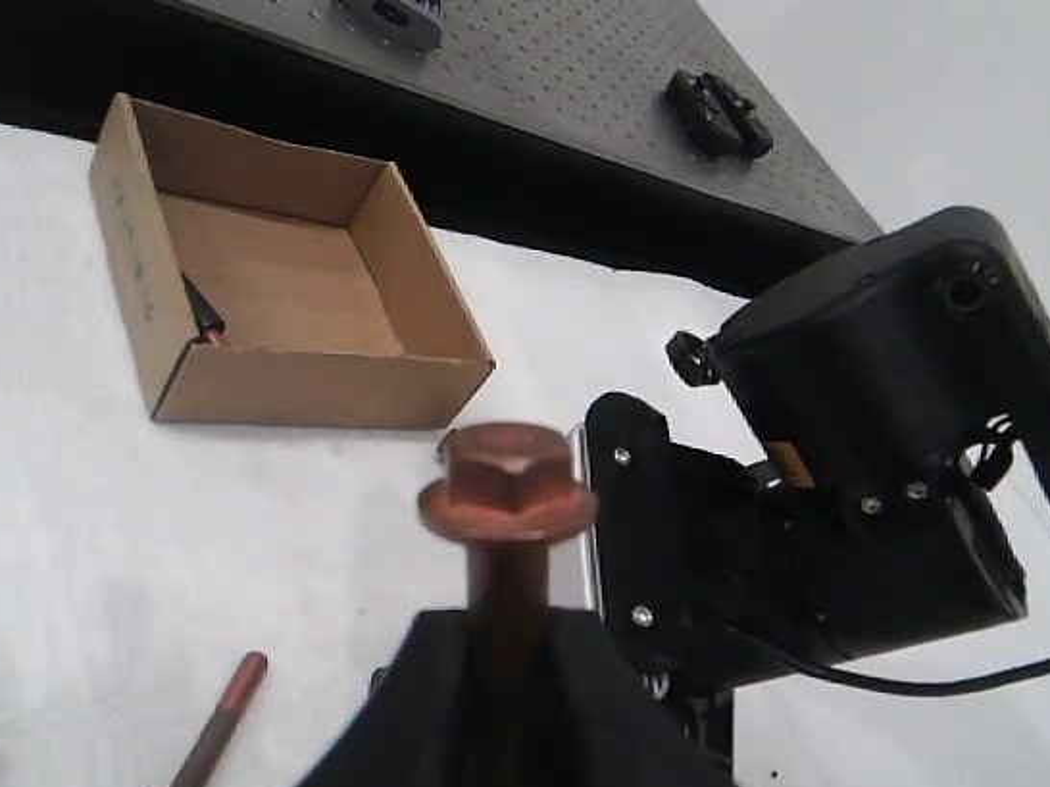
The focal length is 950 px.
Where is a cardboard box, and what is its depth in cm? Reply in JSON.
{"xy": [306, 245], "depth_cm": 51.3}
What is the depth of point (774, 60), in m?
1.05
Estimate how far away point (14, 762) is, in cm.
28.2
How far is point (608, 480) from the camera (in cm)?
26.1
